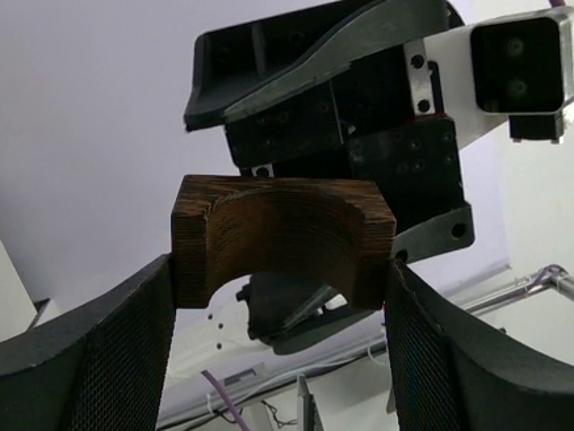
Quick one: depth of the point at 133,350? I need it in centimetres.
10.9 centimetres
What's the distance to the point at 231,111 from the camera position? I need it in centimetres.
14.6 centimetres
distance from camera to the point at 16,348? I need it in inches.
3.3 inches
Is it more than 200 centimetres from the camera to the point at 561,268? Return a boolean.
False
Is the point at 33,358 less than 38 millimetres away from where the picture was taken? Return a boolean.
False
